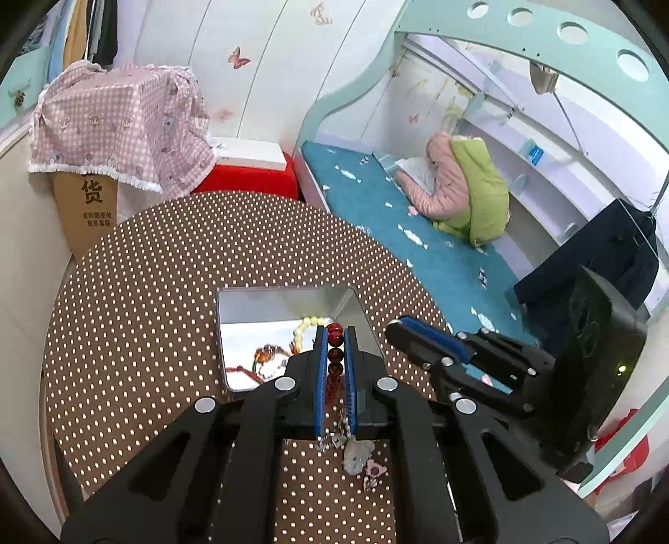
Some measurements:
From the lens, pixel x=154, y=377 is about 19.0 centimetres away.
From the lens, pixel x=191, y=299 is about 26.5 centimetres away.
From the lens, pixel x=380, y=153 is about 170.2 centimetres away.
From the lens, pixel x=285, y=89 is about 119.1 centimetres away.
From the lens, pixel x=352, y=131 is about 153.0 centimetres away.
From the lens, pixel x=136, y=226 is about 29.5 centimetres away.
